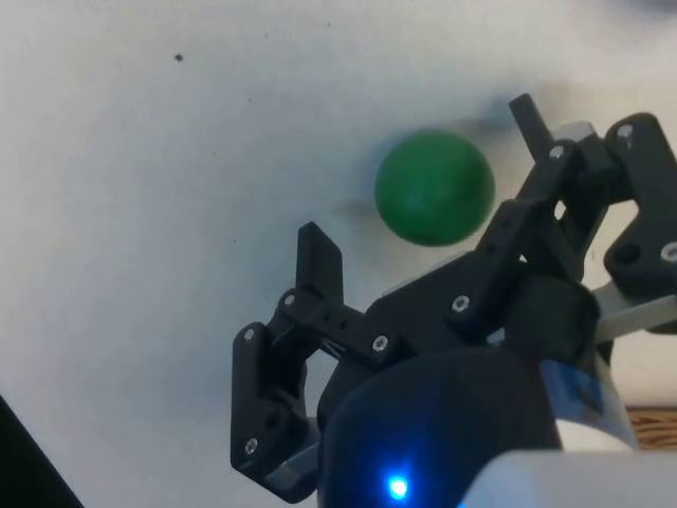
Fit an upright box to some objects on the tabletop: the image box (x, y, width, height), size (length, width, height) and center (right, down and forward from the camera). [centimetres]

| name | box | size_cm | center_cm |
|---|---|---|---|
| green ball | [374, 131, 121, 116] | [4.0, 3.4, 4.3] | [3.5, -2.9, 24.0] |

